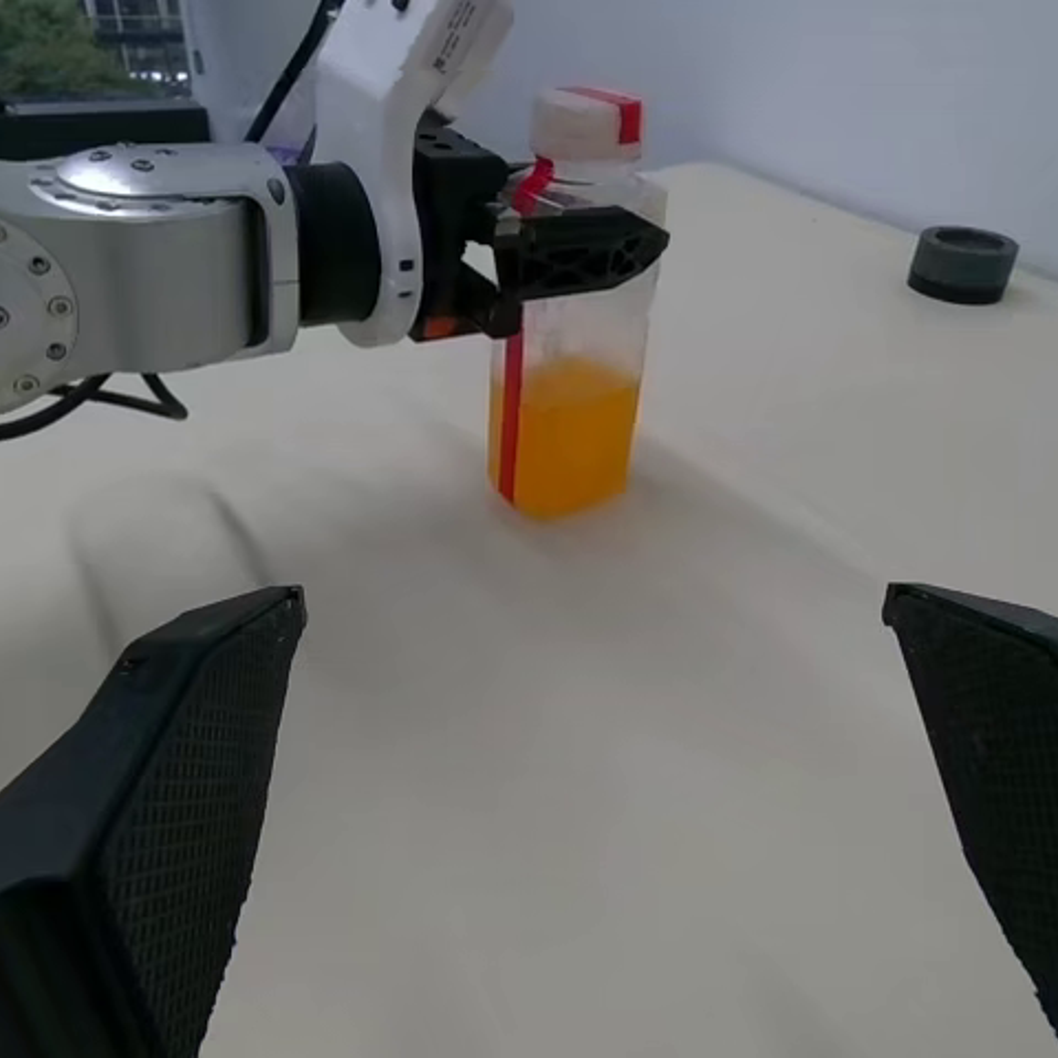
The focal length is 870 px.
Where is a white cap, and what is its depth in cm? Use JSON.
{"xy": [580, 122], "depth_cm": 29.0}
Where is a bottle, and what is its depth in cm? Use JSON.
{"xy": [567, 380], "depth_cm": 33.5}
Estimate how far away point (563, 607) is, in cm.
31.8
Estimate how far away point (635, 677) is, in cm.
29.0
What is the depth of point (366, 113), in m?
0.255
